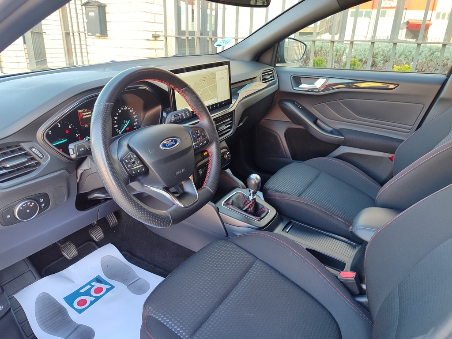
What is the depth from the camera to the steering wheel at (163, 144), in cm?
76.6
